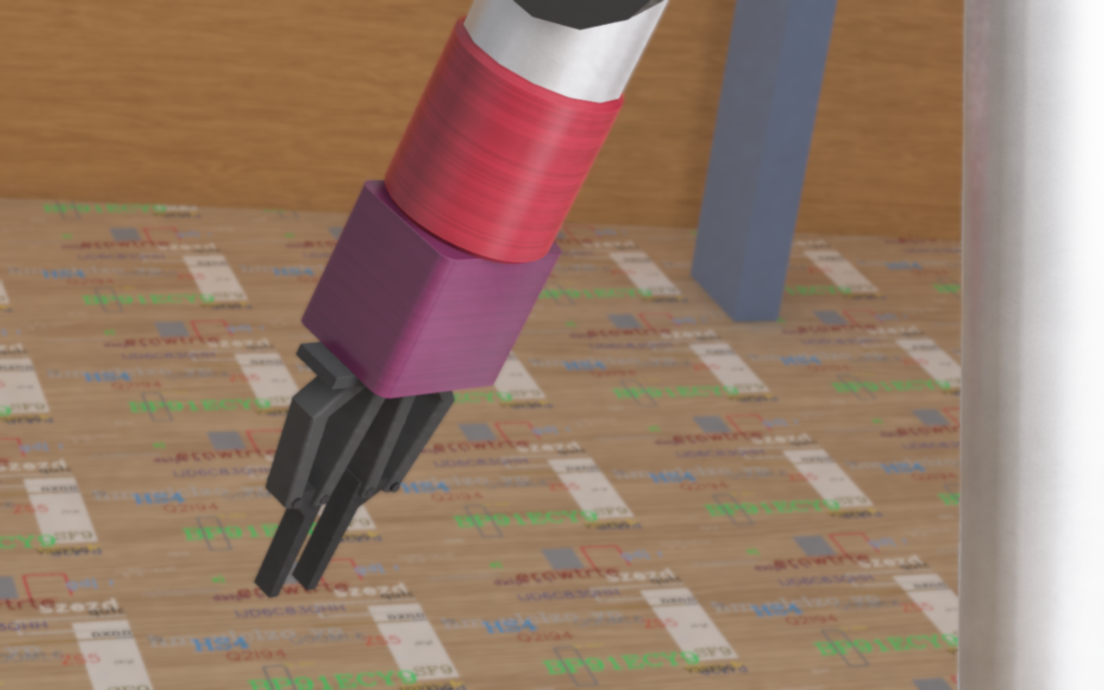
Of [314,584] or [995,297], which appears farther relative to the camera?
[314,584]

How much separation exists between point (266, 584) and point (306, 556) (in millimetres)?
23

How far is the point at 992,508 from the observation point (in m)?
0.886

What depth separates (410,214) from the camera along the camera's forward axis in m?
0.958

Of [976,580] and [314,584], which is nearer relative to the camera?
[976,580]

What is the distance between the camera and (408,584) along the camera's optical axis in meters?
3.230

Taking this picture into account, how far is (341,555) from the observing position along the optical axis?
3275 mm

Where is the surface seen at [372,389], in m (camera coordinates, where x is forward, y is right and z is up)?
(0.976, -0.067, -0.017)

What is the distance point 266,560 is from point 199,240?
3.140 meters

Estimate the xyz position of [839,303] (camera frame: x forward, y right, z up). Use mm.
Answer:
(4268, 472, 69)

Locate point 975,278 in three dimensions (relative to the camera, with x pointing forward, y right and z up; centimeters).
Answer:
(86.8, 14.1, 2.2)

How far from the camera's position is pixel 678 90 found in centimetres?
437.2

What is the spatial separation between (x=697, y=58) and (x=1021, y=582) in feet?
11.527

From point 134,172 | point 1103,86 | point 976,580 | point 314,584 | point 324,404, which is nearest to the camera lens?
point 1103,86

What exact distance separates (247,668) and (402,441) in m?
1.998

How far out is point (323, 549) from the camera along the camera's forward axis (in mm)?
1059

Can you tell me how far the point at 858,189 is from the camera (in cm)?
452.5

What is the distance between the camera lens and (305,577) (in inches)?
41.97

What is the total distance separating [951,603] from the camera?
11.075 feet

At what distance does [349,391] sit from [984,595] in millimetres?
255

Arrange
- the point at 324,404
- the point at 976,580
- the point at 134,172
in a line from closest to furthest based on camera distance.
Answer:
the point at 976,580 < the point at 324,404 < the point at 134,172

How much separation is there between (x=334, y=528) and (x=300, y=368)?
8.923ft

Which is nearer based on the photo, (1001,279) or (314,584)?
(1001,279)
